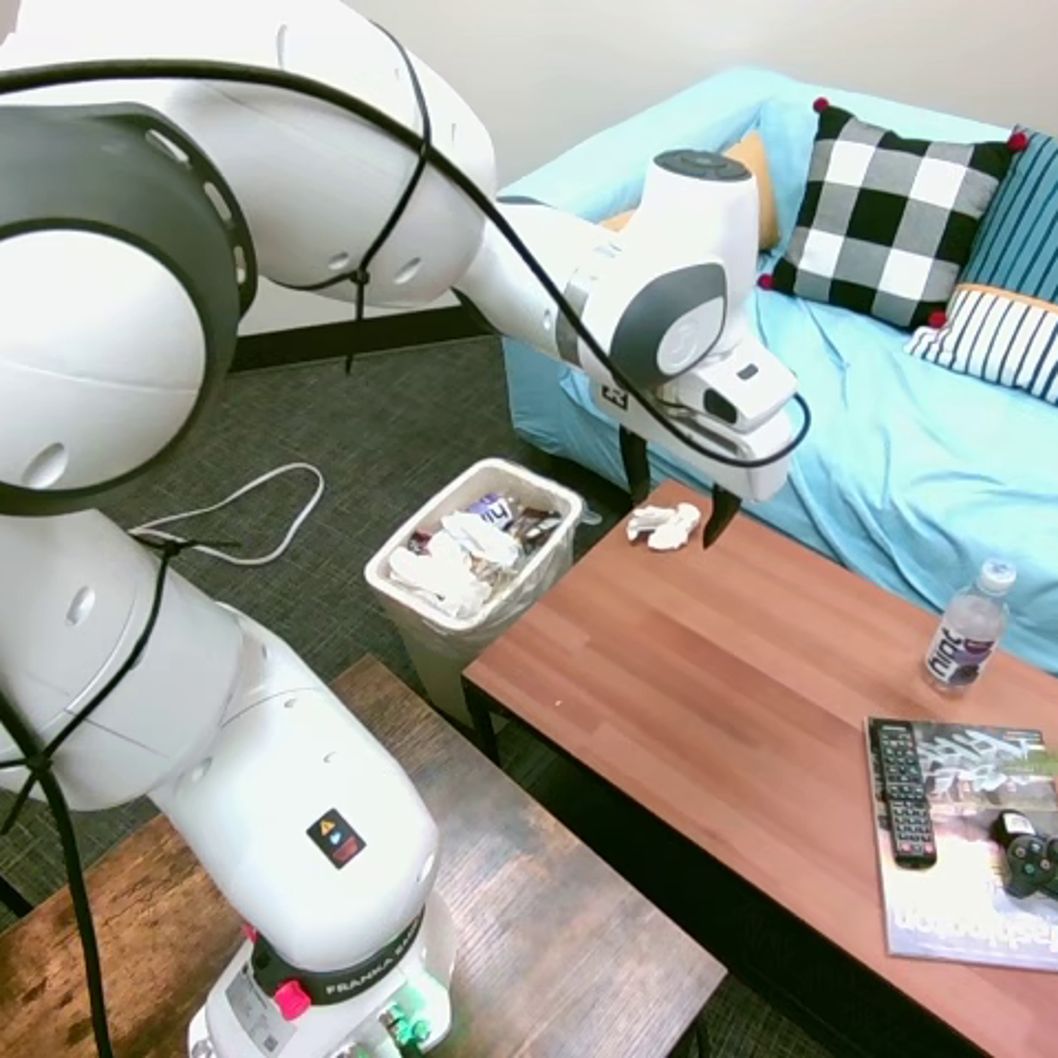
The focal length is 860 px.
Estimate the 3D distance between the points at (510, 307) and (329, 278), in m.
0.235
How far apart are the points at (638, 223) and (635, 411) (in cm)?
22.0
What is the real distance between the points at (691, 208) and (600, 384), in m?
0.238
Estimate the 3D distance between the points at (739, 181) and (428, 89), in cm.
28.0
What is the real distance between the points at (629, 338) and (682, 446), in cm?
20.7
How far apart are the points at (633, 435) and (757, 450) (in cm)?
16.0
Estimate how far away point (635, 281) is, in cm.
54.0
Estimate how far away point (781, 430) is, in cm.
67.5
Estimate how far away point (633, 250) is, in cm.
55.2
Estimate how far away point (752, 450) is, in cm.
66.6
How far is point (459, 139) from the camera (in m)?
0.348
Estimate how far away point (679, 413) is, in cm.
72.1
